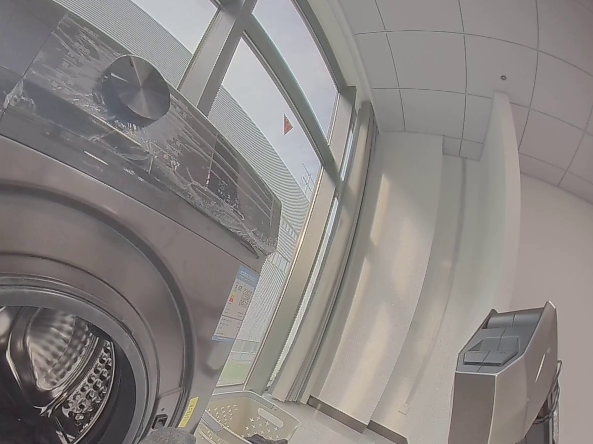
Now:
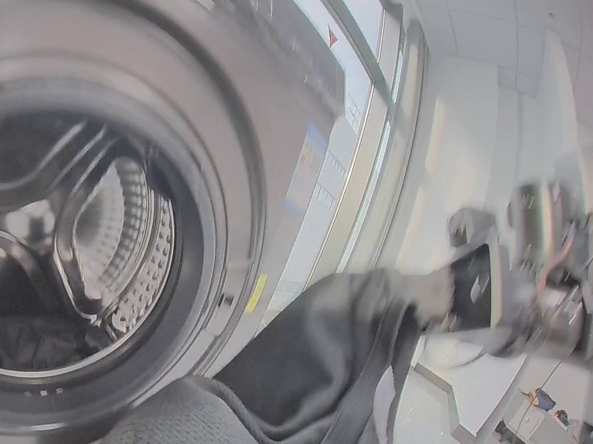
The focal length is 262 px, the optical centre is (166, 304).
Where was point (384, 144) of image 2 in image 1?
[331, 220]
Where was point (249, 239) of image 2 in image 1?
[178, 374]
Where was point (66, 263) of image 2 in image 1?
[18, 358]
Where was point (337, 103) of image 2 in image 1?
[269, 244]
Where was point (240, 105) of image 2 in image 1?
[171, 272]
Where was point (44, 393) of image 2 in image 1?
out of view
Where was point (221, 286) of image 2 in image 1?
[155, 412]
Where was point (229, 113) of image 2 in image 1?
[160, 280]
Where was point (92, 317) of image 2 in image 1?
[42, 408]
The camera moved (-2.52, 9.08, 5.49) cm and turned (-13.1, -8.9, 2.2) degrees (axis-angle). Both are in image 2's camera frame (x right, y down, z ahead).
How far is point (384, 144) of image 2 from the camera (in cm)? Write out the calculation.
Match in image 1: (331, 220)
Lens distortion: too large to triangulate
Depth ≈ 136.9 cm
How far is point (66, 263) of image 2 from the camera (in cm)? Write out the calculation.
Match in image 1: (18, 358)
Lens distortion: too large to triangulate
Depth ≈ 48.9 cm
